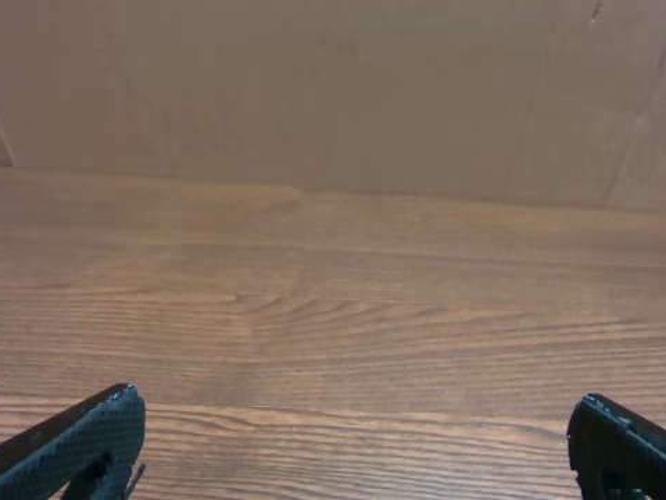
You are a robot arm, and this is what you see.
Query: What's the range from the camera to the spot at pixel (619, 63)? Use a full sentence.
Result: The depth of the spot at pixel (619, 63) is 50.8cm.
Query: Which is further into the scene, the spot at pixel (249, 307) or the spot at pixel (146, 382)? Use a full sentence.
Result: Measured from the camera, the farther of the spot at pixel (249, 307) and the spot at pixel (146, 382) is the spot at pixel (249, 307).
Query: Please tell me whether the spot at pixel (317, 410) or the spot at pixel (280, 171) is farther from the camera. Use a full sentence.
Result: For the spot at pixel (317, 410) versus the spot at pixel (280, 171), the deeper object is the spot at pixel (280, 171).
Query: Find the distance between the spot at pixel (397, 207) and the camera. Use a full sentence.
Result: Relative to the camera, the spot at pixel (397, 207) sits at a depth of 57.6cm.
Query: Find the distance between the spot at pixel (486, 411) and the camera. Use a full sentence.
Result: The spot at pixel (486, 411) sits 30.0cm from the camera.
